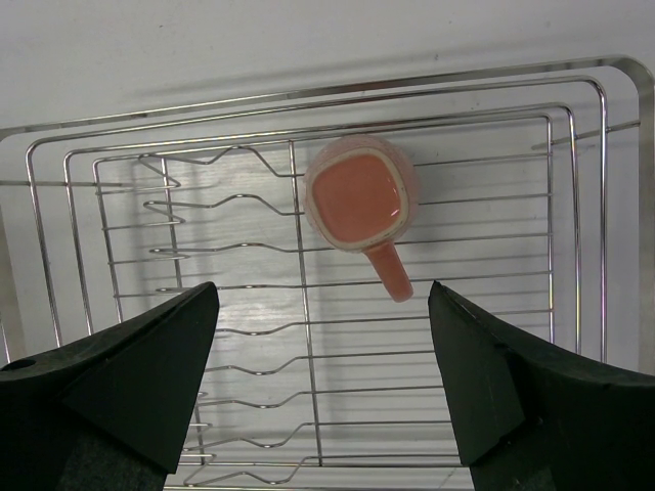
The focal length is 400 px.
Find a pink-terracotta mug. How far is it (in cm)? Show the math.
Position in the image: (360, 181)
Opposite edges: (307, 214), (410, 219)
Apparent size = sqrt((410 - 307)**2 + (219 - 214)**2) = 103 px
Real size ~ 5.4 cm
Distance = focal length * real size / apparent size = 400 * 5.4 / 103 = 21.0 cm
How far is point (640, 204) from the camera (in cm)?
21.9
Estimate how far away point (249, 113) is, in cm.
33.7
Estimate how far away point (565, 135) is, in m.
0.32
